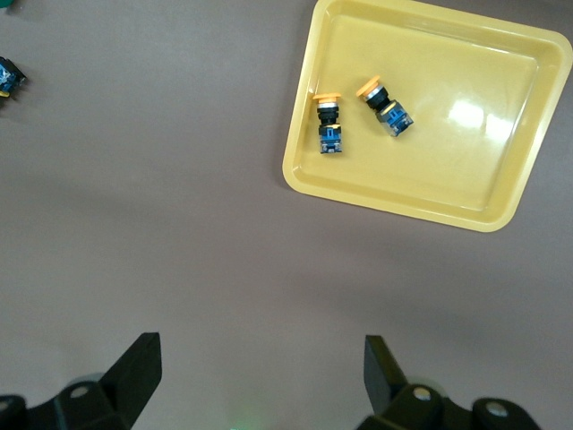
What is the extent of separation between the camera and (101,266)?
0.563 meters

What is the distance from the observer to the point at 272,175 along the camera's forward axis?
0.513 metres

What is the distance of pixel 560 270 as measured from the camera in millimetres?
525

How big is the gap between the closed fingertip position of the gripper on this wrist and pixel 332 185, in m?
0.359

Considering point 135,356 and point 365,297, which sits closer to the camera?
point 135,356

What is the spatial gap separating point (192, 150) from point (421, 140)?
0.330 meters

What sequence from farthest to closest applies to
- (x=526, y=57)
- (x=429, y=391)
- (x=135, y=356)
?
(x=526, y=57), (x=135, y=356), (x=429, y=391)

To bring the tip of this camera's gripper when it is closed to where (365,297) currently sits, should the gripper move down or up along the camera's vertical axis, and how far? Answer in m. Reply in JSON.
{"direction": "down", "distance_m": 0.070}

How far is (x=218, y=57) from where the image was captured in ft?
1.564

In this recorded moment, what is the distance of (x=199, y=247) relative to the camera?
54.6 centimetres

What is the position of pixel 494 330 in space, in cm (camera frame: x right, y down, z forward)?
(33.2, 18.3, 55.3)

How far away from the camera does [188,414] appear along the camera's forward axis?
62.3 centimetres

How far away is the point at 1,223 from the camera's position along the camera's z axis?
0.553 metres

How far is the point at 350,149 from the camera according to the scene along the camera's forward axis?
1.635 feet

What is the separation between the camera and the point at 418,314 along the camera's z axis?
55.4 cm

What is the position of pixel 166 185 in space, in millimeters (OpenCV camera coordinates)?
(-185, -46, 524)

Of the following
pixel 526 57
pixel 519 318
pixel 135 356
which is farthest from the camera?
pixel 519 318

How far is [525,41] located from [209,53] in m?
0.413

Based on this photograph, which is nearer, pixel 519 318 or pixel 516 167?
pixel 516 167

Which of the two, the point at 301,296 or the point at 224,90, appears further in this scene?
the point at 301,296

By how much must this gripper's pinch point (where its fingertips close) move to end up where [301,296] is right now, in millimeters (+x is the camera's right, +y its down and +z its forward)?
(31, 70, 393)

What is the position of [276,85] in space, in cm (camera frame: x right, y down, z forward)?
(-1.8, -18.3, 48.3)

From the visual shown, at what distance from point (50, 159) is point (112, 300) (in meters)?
0.243

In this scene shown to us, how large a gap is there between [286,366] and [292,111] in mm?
417

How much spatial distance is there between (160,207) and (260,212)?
0.156m

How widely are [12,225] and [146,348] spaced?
572 mm

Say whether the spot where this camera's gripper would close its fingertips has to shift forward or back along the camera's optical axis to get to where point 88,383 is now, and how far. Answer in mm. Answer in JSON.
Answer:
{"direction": "back", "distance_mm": 55}
